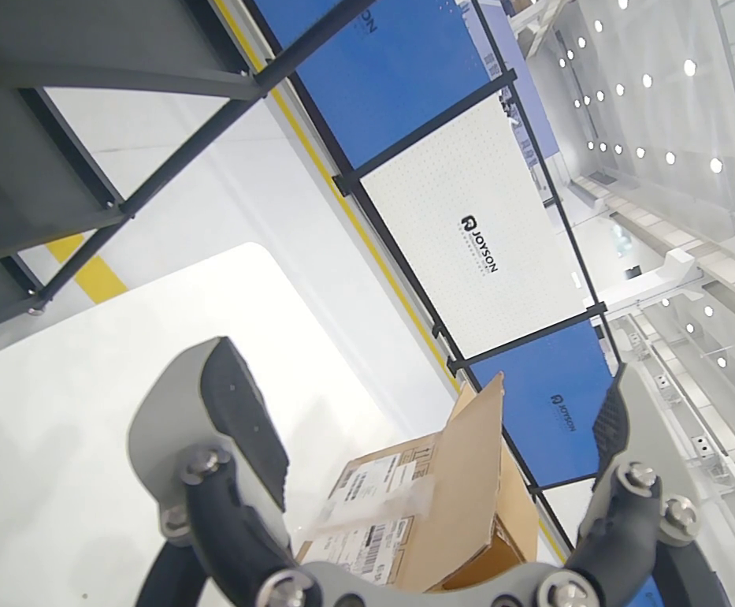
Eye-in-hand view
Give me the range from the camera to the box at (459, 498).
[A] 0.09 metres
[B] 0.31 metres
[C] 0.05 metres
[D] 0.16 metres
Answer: B
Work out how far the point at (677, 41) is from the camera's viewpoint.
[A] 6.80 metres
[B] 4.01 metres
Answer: B
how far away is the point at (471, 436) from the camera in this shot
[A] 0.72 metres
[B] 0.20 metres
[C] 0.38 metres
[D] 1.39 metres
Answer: C
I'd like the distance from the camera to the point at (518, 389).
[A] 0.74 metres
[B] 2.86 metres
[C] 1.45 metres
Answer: B
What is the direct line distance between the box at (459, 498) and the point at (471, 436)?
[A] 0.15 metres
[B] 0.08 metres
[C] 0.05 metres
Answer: B
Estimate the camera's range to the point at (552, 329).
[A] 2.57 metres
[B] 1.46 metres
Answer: A
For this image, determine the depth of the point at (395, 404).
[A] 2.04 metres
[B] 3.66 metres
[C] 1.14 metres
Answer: A
